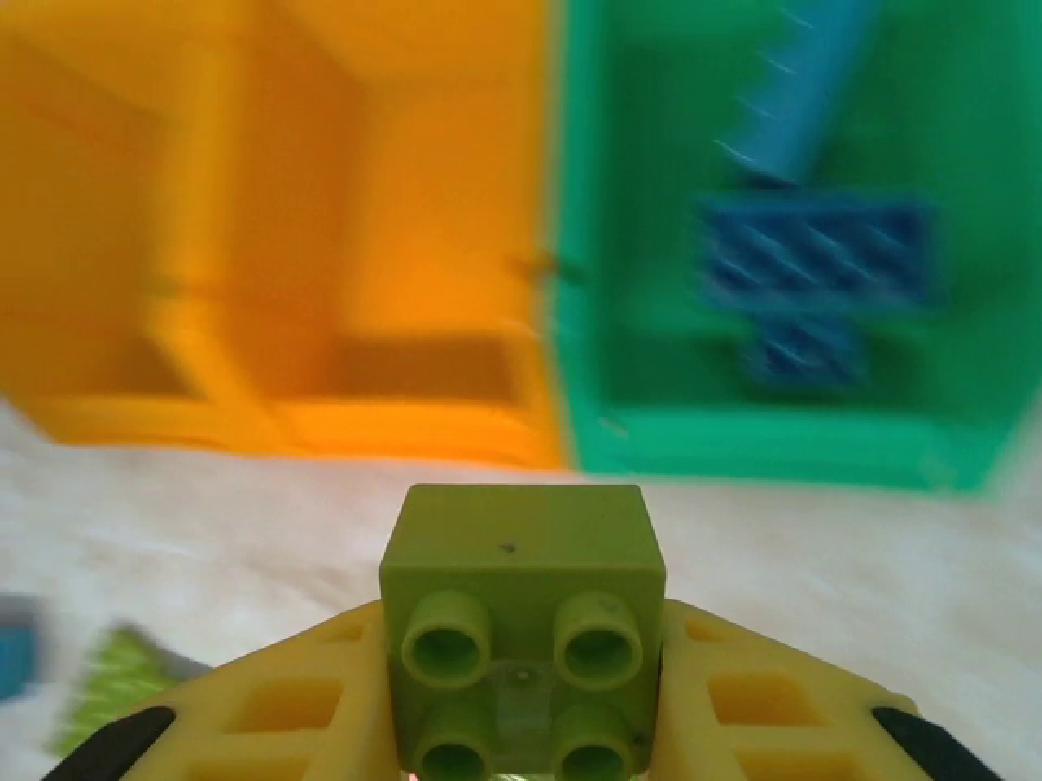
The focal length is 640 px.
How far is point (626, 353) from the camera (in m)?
0.24
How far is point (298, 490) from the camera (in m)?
0.28
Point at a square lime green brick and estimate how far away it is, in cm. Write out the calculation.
Position in the image: (523, 589)
Edge pixels: (388, 632), (660, 632)
Apparent size = 660 - 388 = 272 px
Real size ~ 3.2 cm
Depth = focal length * real size / apparent size = 640 * 3.2 / 272 = 7.5 cm
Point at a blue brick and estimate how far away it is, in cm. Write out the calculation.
Position in the image: (811, 253)
Edge pixels: (819, 194), (819, 314)
Apparent size = 314 - 194 = 120 px
Real size ~ 3.5 cm
Depth = focal length * real size / apparent size = 640 * 3.5 / 120 = 18.7 cm
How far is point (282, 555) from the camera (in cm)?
28.1
